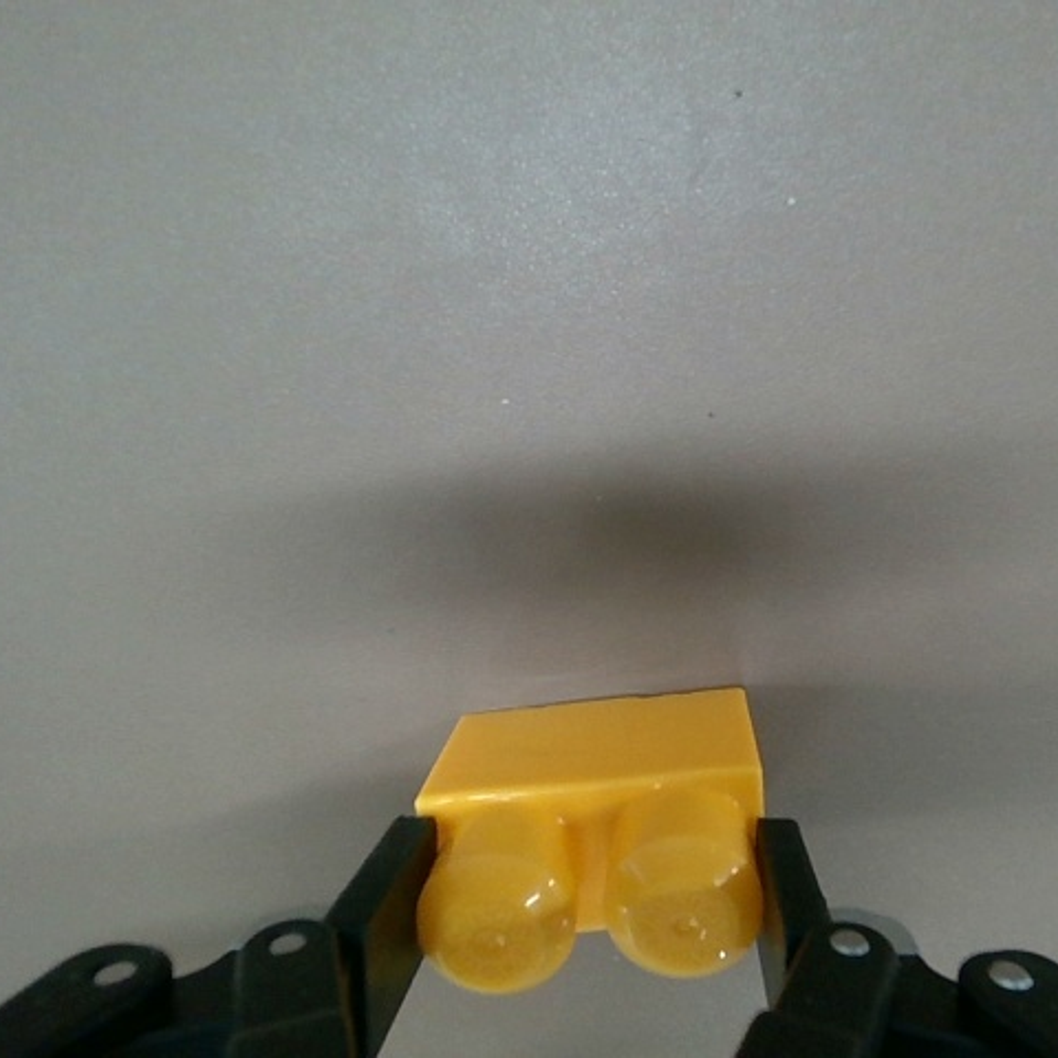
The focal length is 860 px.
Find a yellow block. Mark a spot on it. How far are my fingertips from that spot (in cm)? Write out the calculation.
Where the fingertips would meet: pixel (594, 861), depth ≈ 16.4 cm
Yellow block: pixel (605, 814), depth ≈ 15.3 cm
Ahead = object depth - fingertip depth = 15.3 - 16.4 = -1.1 cm
Right of the fingertips ≈ 0.3 cm
Down from the fingertips ≈ -1.3 cm
Distance = sqrt(ahead^2 + right^2 + down^2) = sqrt((-1.1)^2 + 0.3^2 + (-1.3)^2) = 1.7 cm
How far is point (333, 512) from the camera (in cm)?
17.6
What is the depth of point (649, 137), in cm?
16.1
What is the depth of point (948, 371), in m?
0.17
